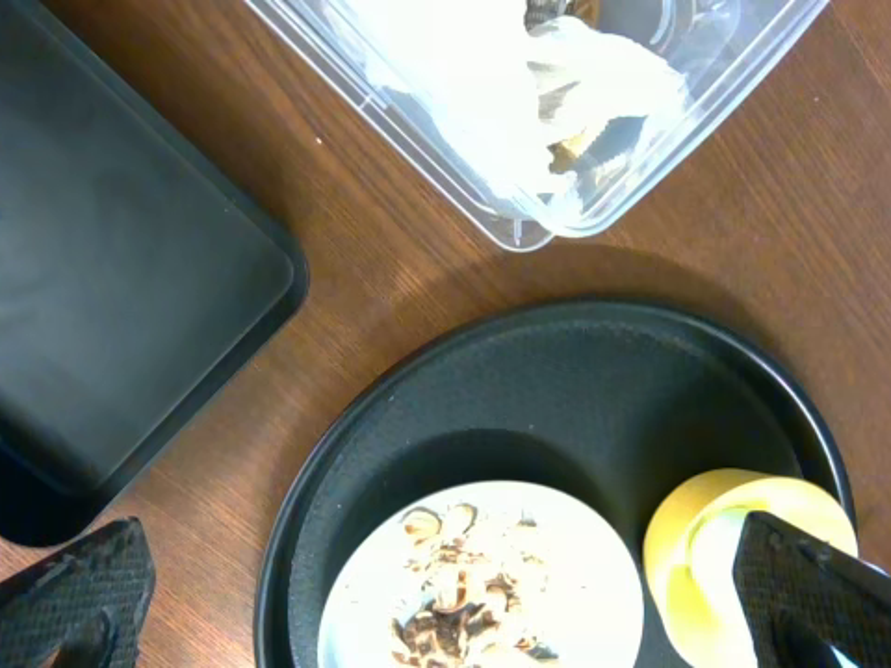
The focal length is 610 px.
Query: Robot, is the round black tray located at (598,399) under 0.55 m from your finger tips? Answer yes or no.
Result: Yes.
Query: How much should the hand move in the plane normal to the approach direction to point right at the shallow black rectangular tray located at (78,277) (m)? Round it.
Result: Left by 0.18 m; down by 0.03 m.
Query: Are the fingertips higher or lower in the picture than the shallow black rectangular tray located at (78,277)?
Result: Lower.
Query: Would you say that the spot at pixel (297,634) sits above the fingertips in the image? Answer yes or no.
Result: No.
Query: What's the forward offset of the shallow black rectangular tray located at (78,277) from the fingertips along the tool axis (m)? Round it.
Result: Approx. 0.20 m.
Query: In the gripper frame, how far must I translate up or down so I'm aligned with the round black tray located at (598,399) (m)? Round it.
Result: Down by 0.11 m.
